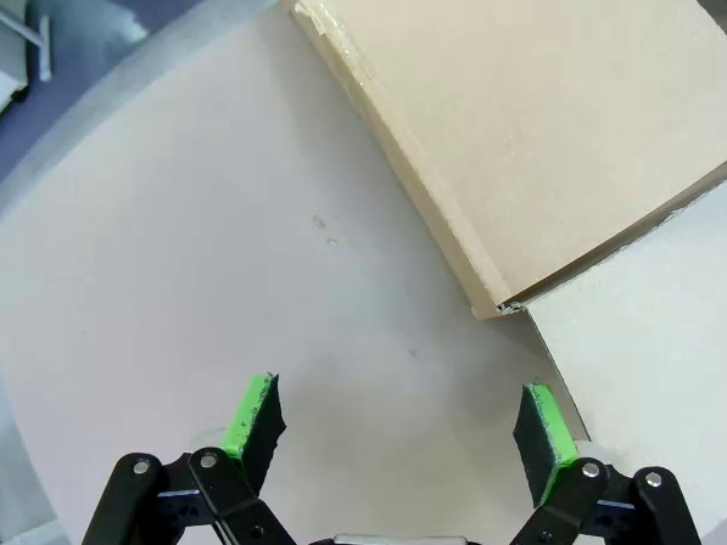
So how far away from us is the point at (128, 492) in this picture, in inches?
About 3.6in.
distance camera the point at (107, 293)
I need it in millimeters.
About 277mm.
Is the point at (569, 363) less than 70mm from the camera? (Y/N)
N.
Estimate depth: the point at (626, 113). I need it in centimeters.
About 13.0cm.
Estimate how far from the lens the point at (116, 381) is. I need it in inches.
About 10.6in.
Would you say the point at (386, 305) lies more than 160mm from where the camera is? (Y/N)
Y.
